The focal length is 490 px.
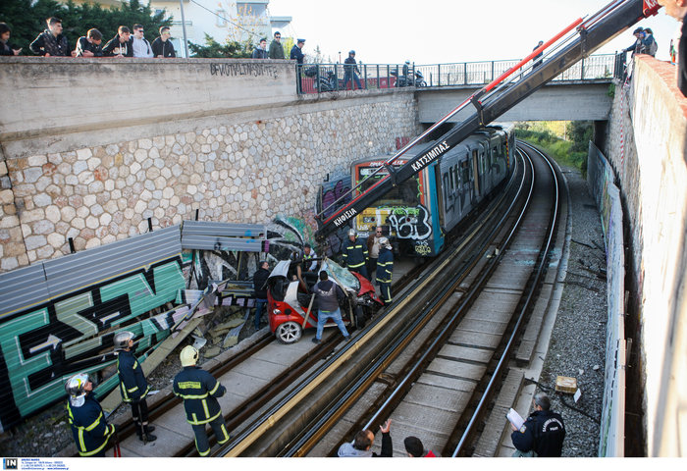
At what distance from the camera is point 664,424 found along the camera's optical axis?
392 cm

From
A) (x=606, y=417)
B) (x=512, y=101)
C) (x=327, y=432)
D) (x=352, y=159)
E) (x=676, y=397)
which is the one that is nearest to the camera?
(x=676, y=397)

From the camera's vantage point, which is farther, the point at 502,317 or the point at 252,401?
the point at 502,317

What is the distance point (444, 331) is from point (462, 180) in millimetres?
6779

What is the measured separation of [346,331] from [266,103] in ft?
21.1

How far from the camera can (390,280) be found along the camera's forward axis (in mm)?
10977

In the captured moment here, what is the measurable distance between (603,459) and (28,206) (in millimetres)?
8104

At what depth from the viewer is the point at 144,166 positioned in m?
9.41

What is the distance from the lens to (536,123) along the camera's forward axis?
5531 centimetres

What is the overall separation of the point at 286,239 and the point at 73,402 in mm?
7901

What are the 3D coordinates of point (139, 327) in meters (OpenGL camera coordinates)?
(-3.79, -1.71, -9.14)

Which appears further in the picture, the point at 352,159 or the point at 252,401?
the point at 352,159

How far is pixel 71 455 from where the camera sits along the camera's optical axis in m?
6.80

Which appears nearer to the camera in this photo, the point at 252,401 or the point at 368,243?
the point at 252,401

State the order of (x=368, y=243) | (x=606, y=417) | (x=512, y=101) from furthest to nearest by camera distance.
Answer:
(x=368, y=243)
(x=512, y=101)
(x=606, y=417)

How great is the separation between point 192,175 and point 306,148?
188 inches

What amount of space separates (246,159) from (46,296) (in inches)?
222

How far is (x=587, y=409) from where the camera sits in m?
7.51

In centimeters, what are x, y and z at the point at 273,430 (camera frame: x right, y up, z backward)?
(-102, -284, -717)

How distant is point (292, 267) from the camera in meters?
10.6

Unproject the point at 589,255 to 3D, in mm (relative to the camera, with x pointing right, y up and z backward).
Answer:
(7287, -596, -14562)

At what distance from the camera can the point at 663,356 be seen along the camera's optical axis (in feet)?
14.2

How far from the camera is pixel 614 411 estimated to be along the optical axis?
5031 mm
